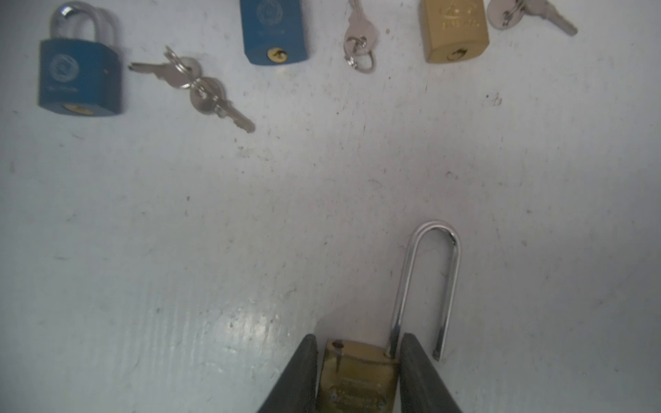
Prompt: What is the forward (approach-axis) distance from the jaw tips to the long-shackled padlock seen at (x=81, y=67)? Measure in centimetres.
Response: 4.6 cm.

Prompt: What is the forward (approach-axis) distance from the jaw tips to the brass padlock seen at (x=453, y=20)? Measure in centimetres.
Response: 5.4 cm.

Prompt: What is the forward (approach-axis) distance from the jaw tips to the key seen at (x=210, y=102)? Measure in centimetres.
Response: 4.8 cm.

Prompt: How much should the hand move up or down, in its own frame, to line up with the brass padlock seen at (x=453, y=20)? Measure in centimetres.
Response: The up/down move of the end effector in its own frame that lines it up with the brass padlock seen at (x=453, y=20) is 11.3 cm up.

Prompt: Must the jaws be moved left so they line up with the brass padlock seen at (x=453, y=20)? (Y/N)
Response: N

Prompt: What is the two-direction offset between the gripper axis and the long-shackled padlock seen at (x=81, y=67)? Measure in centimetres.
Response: The gripper should go 10.7 cm to the left and 9.6 cm up.

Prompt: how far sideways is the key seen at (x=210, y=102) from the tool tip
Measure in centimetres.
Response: That's 6.1 cm to the left.

